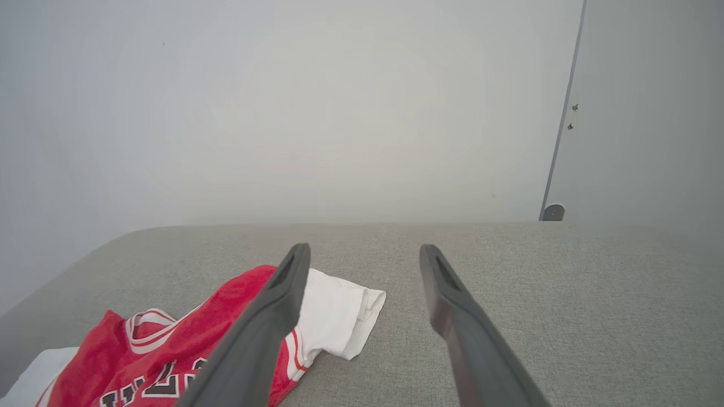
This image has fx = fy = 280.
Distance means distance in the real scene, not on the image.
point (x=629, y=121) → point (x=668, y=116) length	69mm
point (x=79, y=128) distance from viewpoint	703mm
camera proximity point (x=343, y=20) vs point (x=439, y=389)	point (x=439, y=389)
